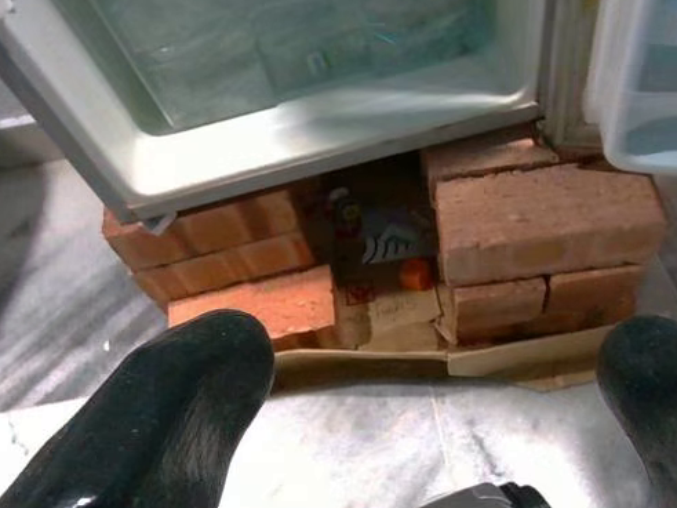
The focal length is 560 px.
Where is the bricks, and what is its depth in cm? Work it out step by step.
Location: (546, 225)
Edge pixels: (439, 235), (662, 209)
Apparent size = √((662 - 439)² + (235 - 209)²) = 225 px
True size ≈ 21.0 cm
Distance = focal length · true size / apparent size = 560 · 21.0 / 225 = 52.3 cm
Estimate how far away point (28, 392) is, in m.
0.752
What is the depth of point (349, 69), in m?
0.592
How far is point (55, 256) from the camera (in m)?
0.886
